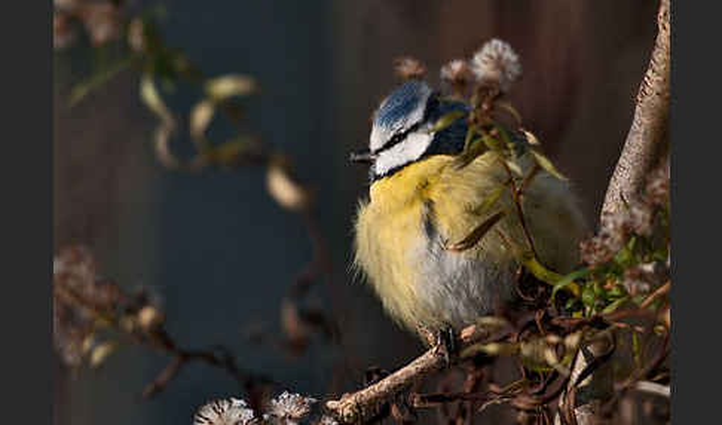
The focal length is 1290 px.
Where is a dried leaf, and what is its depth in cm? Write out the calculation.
Pixel: (476, 234)
Edges: (449, 250), (504, 213)
Span in the image = sqrt((504 - 449)^2 + (250 - 213)^2) = 66 px
Actual span: about 1.6 cm
Depth = focal length * actual span / span in the image = 1290 * 1.6 / 66 = 31.3 cm
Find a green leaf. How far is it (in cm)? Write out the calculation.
Pixel: (97, 80)
Edges: (69, 100), (134, 58)
Span in the image = sqrt((134 - 69)^2 + (100 - 58)^2) = 77 px
Actual span: about 2.6 cm
Depth = focal length * actual span / span in the image = 1290 * 2.6 / 77 = 43.6 cm
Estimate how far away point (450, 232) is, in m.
0.361
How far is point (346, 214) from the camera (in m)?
0.434
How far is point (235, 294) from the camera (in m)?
0.455
